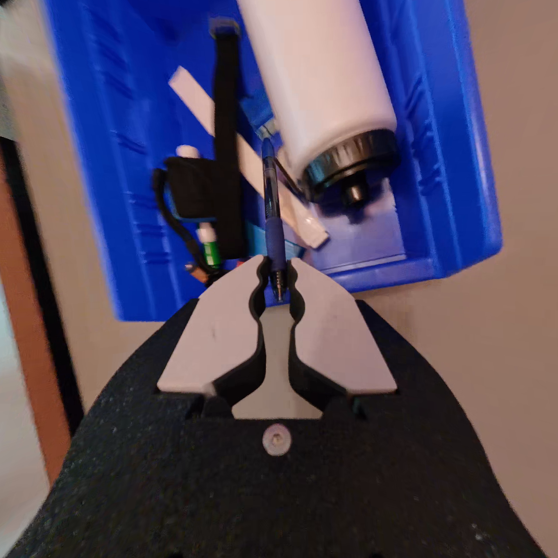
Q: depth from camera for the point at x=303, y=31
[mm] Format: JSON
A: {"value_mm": 136}
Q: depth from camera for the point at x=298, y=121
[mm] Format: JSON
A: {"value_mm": 147}
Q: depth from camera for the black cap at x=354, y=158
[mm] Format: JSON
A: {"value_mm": 136}
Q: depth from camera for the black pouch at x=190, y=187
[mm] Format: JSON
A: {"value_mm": 194}
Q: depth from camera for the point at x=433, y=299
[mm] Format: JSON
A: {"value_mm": 192}
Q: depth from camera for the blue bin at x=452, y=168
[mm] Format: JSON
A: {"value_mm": 110}
